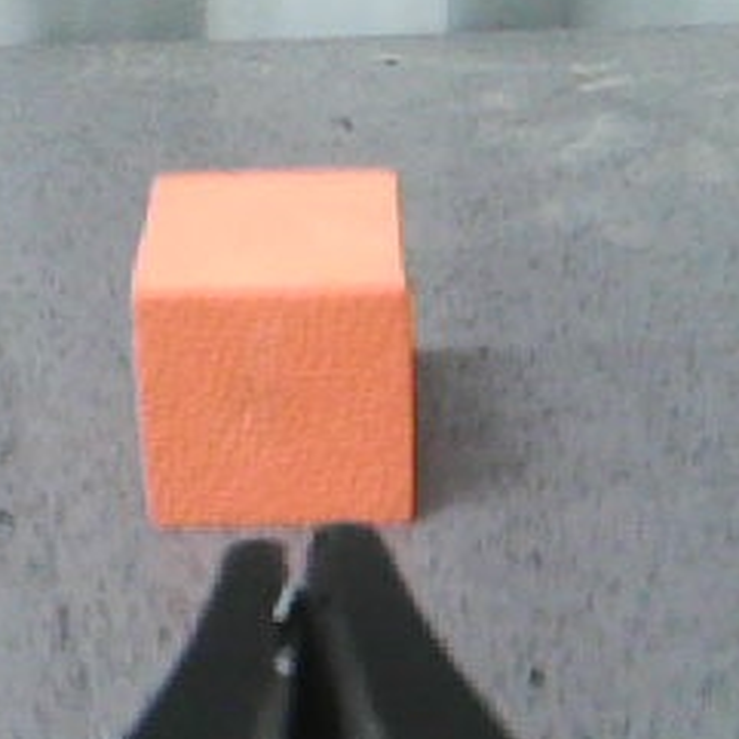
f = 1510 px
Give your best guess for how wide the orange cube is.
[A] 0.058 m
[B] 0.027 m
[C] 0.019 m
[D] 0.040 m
A
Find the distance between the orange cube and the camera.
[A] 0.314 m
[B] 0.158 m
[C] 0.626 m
A
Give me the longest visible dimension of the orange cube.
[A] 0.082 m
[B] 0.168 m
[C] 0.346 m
A
